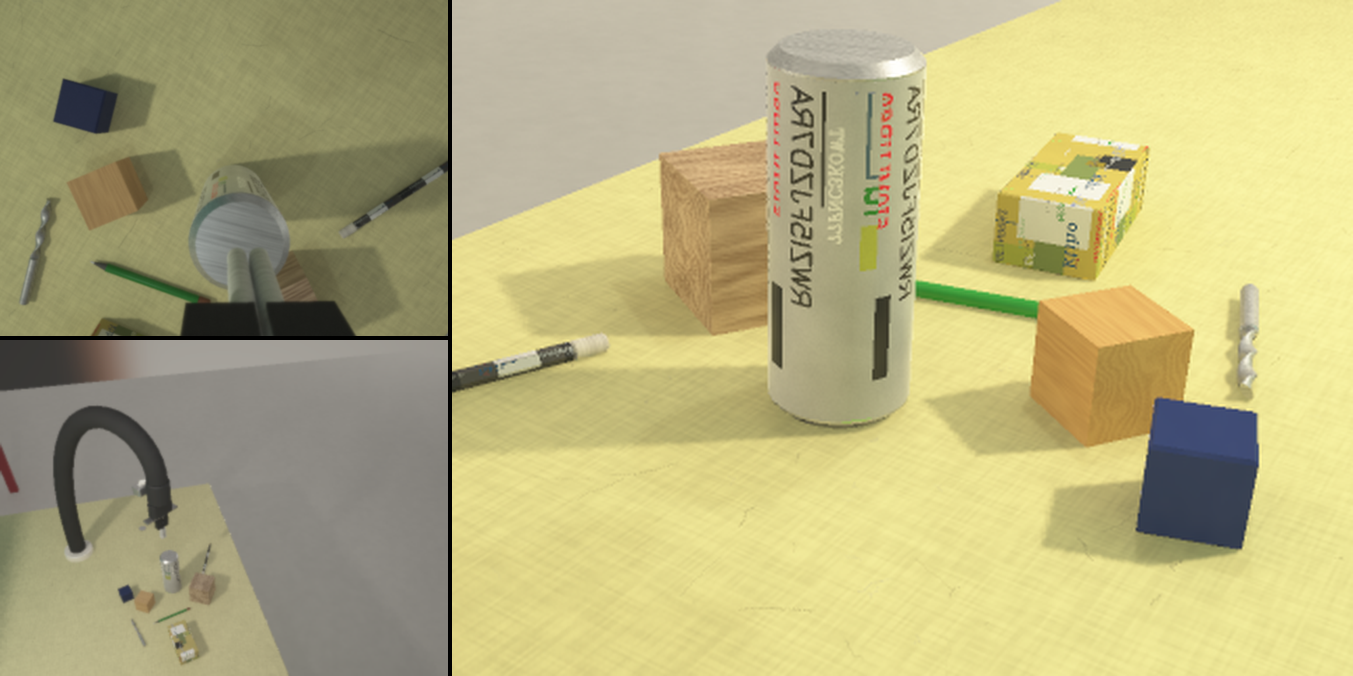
Please report the distance between the lens and the block @ (108,192). Measure in cm. Roughly is fine.

That's 29 centimeters.

Guess how far the point at (114,25) is from the lens. Measure in cm. Roughly is fine.

Looks like 31 centimeters.

depth of the pen @ (151,282) relative to the cube @ (85,108), how much more
Measure in cm. Roughly is fine.

About 4 centimeters further away.

How far away from the viewer does the pencil @ (394,200) sit? Measure in cm. Roughly is fine.

The camera is 32 centimeters from the pencil @ (394,200).

